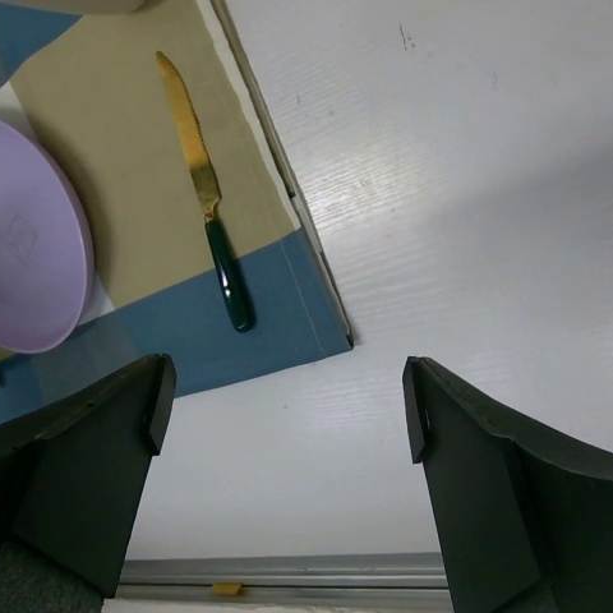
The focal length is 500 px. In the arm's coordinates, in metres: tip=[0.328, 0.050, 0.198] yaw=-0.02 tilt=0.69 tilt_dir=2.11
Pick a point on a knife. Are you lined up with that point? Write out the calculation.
Knife: at (234, 290)
Spot straight below the gripper: (417, 253)
Offset right in the picture ≈ -0.125 m
Offset up in the picture ≈ -0.035 m
Picture right, in the arm's axes = (cos(yaw), sin(yaw)) = (cos(-0.02), sin(-0.02)) = (1.000, -0.020)
Picture up, in the arm's axes = (-sin(yaw), cos(yaw)) = (0.020, 1.000)
Move = offset right × picture right + offset up × picture up = -0.125 × (1.000, -0.020) + (-0.035) × (0.020, 1.000) = (-0.126, -0.033) m
Target = tip + move = (0.328, 0.050) + (-0.126, -0.033) = (0.202, 0.017) m
Length of the move = √((-0.126)² + (-0.033)²) = 0.130 m
Lined up (within 0.02 m)? 0.130 ≥ 0.02, so no
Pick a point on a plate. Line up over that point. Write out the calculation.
Plate: at (4, 235)
Spot straight below the gripper: (417, 253)
Offset right in the picture ≈ -0.356 m
Offset up in the picture ≈ -0.011 m (measured in the arm's xy plane; from this camera angle, the point appears above the landing spot)
Picture right, in the arm's axes = (cos(yaw), sin(yaw)) = (cos(-0.02), sin(-0.02)) = (1.000, -0.020)
Picture up, in the arm's axes = (-sin(yaw), cos(yaw)) = (0.020, 1.000)
Move = offset right × picture right + offset up × picture up = -0.356 × (1.000, -0.020) + (-0.011) × (0.020, 1.000) = (-0.356, -0.004) m
Target = tip + move = (0.328, 0.050) + (-0.356, -0.004) = (-0.028, 0.046) m
Length of the move = √((-0.356)² + (-0.004)²) = 0.356 m
Already lined up (within 0.02 m)? 0.356 ≥ 0.02, so no
